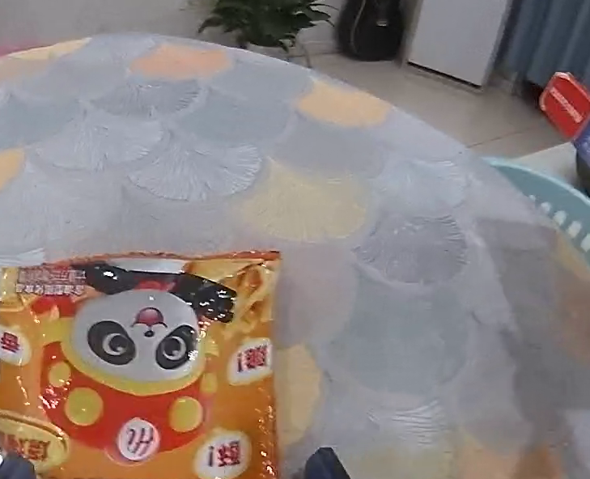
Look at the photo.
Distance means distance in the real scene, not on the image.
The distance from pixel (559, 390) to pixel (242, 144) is 16.5 cm.
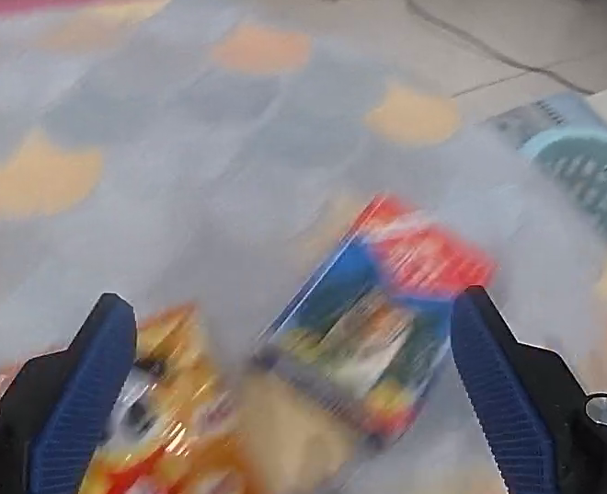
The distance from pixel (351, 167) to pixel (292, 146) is 3.0 cm.
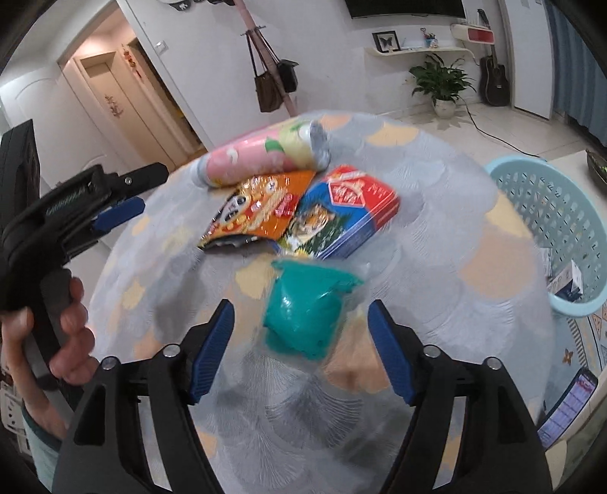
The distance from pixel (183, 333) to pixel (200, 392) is 12.7 cm.
